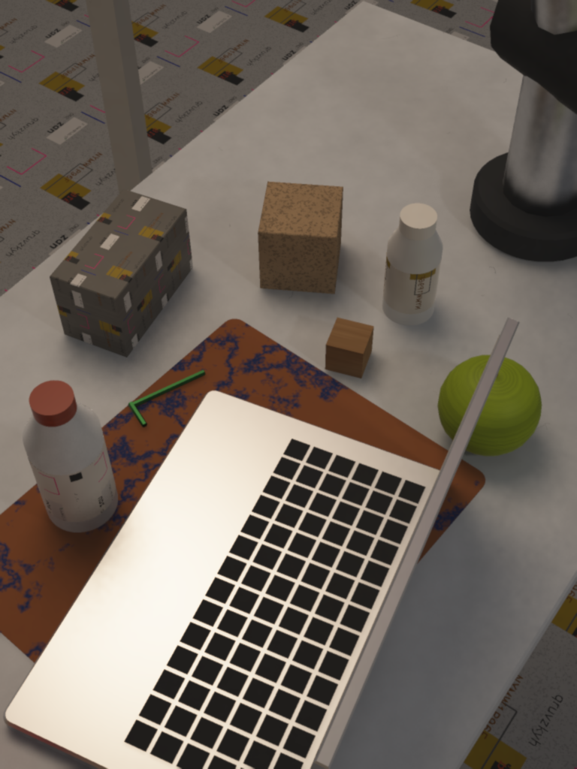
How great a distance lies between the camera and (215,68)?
2.750 m

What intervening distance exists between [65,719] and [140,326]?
34.4 cm

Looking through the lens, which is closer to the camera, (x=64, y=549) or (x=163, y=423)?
(x=64, y=549)

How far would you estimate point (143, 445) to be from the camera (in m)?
0.847

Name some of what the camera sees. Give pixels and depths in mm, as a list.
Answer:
- hex key [158,393]: 875 mm
- box [123,272]: 868 mm

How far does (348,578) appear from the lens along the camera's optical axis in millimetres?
757

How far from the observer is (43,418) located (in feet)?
2.322

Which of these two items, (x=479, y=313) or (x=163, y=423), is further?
(x=479, y=313)

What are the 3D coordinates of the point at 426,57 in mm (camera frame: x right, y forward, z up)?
(152, 1173, 361)

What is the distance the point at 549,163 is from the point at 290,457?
1.131ft

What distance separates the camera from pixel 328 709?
698 mm

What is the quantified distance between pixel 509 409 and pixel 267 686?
0.871 feet

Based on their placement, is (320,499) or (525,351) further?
(525,351)

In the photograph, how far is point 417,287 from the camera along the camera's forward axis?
888mm

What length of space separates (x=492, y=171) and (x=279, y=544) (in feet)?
1.430

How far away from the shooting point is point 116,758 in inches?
26.75

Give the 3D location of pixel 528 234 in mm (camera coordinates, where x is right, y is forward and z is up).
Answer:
(214, 949, 134)

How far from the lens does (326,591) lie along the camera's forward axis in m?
0.751
